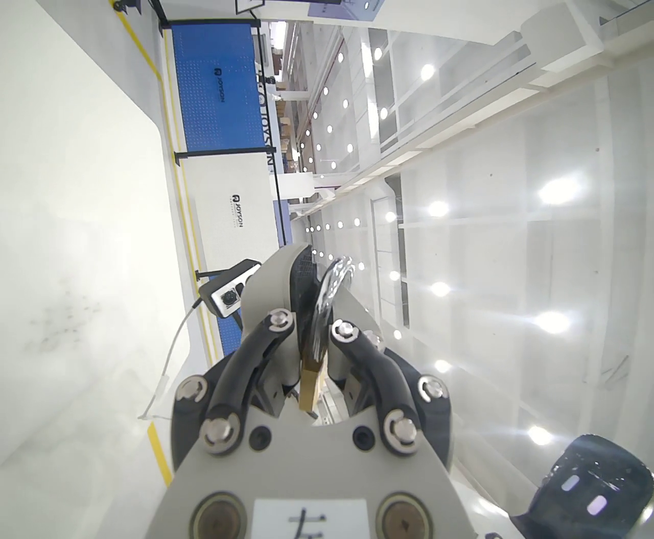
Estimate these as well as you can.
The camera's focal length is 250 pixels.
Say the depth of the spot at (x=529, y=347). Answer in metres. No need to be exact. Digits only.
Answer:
5.0
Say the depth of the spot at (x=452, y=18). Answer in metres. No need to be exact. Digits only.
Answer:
2.7
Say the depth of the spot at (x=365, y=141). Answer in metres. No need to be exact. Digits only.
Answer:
8.3
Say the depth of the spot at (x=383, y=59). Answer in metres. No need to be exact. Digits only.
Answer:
7.0
